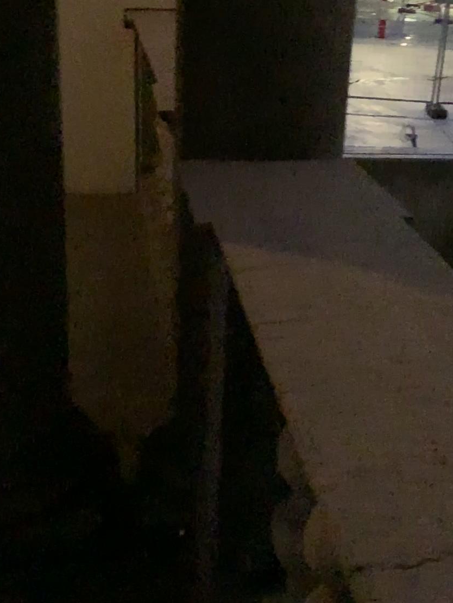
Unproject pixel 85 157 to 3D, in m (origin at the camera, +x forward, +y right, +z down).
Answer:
(4.64, -0.75, -0.77)

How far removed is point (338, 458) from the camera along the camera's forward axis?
0.84 metres

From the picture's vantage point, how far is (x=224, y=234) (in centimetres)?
139

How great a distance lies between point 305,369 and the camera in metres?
1.00

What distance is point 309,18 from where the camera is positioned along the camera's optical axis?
5.93 ft

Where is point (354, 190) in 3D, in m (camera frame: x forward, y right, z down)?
(1.66, 0.25, -0.22)

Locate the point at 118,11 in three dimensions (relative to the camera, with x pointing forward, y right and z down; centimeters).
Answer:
(436, -56, -149)

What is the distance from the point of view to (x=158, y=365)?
3.04m

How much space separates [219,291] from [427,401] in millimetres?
1031

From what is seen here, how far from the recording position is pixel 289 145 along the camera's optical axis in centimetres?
191

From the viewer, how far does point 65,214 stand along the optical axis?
439cm

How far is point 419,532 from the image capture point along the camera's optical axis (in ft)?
2.44

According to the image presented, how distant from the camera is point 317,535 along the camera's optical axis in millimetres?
1235

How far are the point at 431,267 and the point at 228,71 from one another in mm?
767
